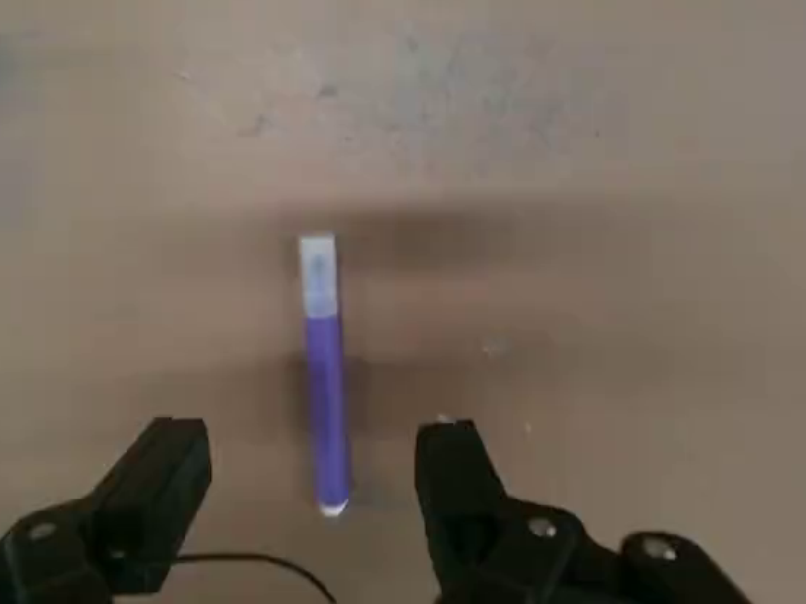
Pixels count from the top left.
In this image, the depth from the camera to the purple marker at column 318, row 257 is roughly twenty-five centimetres.
